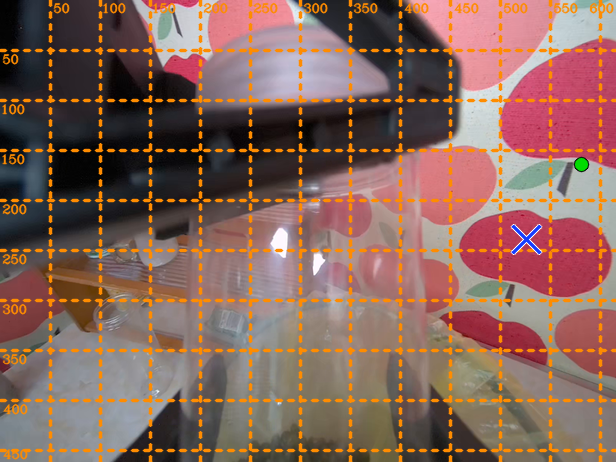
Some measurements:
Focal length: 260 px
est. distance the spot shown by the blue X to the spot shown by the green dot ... 0.120 m
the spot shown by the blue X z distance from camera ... 0.422 m
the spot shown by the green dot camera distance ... 0.354 m
